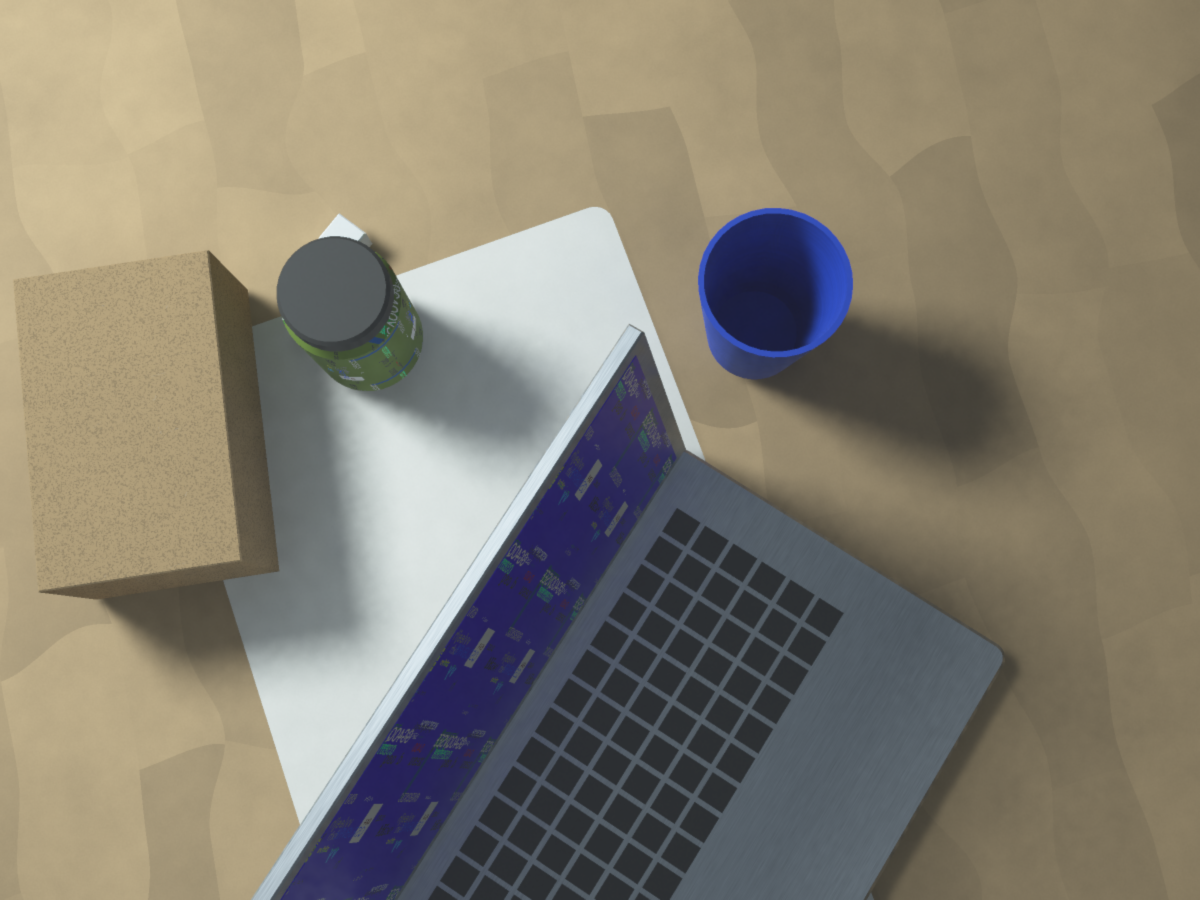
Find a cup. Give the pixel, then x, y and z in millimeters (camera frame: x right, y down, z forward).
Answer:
(772, 290), at (102, -94, 762)

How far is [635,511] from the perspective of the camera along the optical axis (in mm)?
716

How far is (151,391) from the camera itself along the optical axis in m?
0.687

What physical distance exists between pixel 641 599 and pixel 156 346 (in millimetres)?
299

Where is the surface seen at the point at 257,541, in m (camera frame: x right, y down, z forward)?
(-0.188, 0.050, 0.709)

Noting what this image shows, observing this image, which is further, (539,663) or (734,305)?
(734,305)

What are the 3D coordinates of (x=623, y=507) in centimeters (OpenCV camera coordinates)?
(1.2, 3.1, 68.6)

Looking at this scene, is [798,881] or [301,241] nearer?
[798,881]

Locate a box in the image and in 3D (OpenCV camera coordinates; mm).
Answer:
(143,427), at (-242, -12, 684)

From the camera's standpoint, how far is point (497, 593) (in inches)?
22.30

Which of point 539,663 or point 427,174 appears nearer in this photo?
point 539,663

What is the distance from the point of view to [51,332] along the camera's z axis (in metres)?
0.693

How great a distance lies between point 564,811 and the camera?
0.713 meters

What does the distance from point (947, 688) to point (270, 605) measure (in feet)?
1.271

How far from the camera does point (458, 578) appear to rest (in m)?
0.746

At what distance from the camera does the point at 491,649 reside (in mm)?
605

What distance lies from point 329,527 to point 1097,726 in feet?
1.486

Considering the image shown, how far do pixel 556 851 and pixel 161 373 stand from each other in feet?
1.101

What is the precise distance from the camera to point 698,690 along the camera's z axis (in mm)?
722
